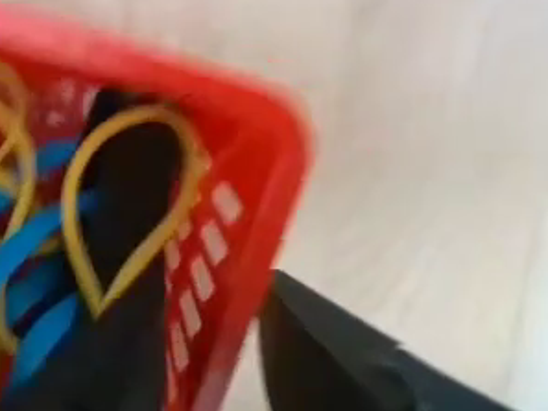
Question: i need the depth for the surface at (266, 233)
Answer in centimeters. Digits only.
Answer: 9.4

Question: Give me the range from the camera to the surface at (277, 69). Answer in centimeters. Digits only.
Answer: 13.4

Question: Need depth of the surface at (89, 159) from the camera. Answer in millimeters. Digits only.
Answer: 109

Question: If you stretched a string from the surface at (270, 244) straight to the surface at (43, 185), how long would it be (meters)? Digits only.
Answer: 0.050

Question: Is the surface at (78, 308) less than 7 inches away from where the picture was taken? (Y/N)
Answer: Y

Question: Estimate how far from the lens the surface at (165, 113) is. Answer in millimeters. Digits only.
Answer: 110

